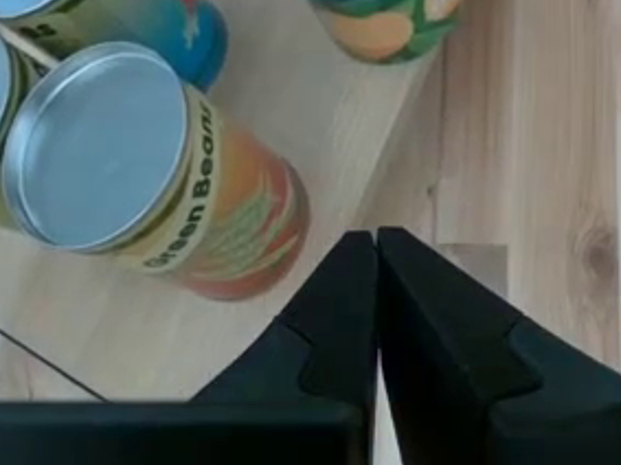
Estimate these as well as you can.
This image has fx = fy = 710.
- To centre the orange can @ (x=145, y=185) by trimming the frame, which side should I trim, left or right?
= right
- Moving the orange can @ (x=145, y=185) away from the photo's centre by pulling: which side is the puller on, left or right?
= left
